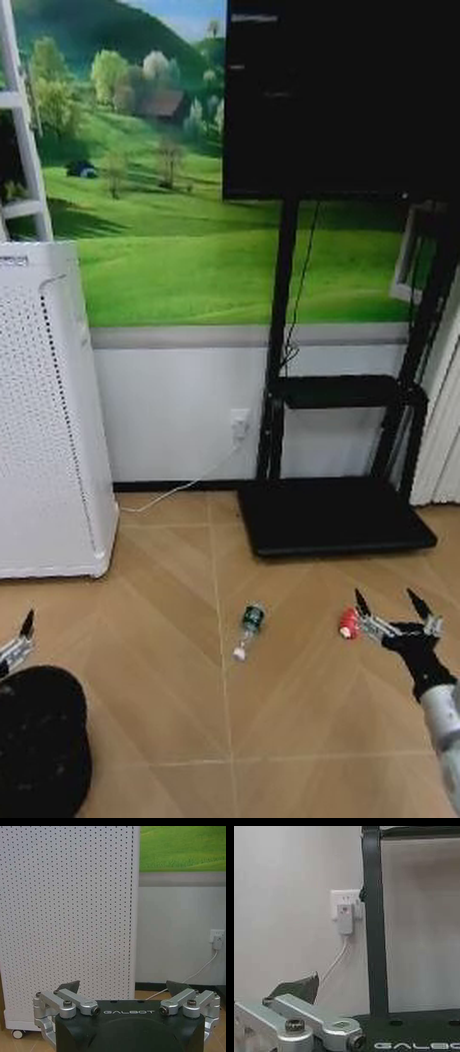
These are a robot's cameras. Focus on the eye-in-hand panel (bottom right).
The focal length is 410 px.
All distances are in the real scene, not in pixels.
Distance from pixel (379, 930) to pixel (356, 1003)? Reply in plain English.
I get 0.412 metres.
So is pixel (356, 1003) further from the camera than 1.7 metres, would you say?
no
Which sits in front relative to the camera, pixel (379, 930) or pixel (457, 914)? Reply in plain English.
Pixel (379, 930).
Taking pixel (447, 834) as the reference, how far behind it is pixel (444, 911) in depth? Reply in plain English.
It's 0.335 metres deeper.
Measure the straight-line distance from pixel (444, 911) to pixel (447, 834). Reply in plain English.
Approximately 0.368 metres.
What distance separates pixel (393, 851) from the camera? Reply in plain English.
Maybe 1.105 metres.
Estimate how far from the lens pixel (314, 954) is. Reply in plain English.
The camera is 1.198 metres from pixel (314, 954).
